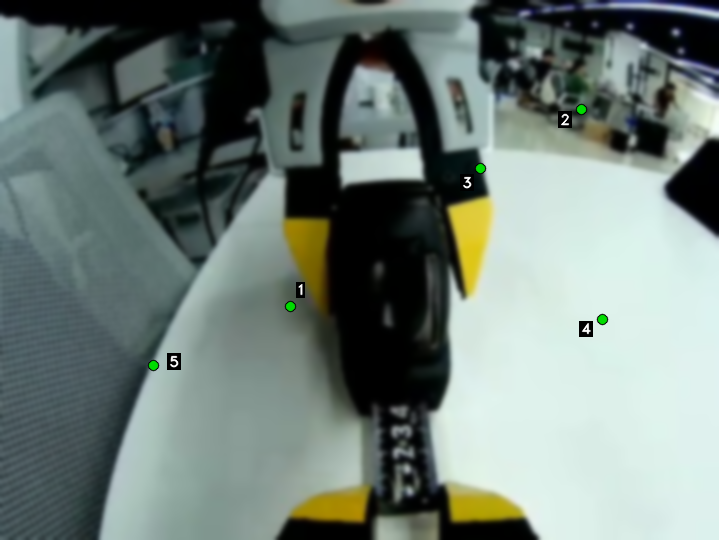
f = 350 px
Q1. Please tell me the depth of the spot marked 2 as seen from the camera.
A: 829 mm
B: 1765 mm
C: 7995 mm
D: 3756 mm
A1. D: 3756 mm

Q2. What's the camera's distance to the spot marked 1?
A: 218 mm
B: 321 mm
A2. A: 218 mm

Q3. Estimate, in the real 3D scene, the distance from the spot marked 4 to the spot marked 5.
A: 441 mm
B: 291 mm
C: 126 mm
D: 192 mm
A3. B: 291 mm

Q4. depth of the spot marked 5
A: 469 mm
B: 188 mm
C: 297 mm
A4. B: 188 mm

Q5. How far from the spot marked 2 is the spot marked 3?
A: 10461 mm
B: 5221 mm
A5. B: 5221 mm

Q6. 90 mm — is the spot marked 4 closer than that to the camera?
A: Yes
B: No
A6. B: No

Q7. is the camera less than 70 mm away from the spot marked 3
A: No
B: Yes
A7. A: No

